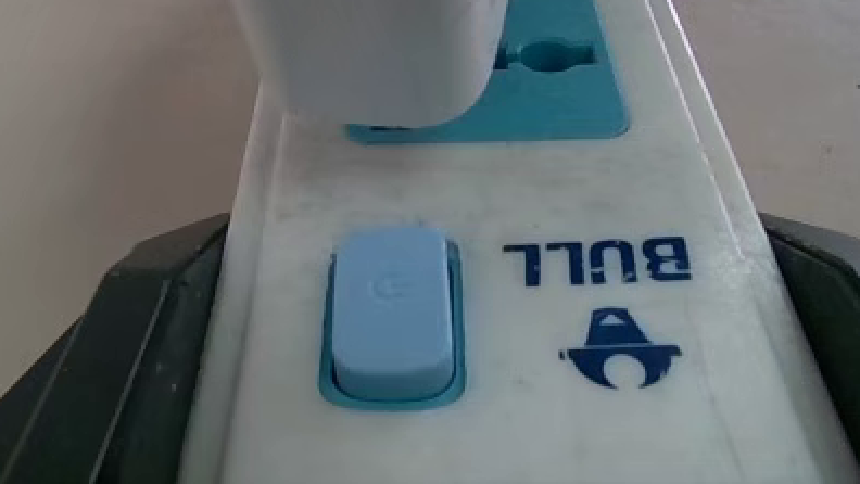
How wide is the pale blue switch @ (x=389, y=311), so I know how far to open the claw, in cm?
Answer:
That'd be about 1.1 centimeters.
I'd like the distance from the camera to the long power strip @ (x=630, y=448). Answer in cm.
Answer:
It's about 7.0 centimeters away.
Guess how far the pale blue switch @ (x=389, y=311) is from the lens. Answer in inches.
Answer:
3.0 inches from the camera.
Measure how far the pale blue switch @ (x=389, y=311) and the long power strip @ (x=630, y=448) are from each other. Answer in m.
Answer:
Close to 0.023 meters.
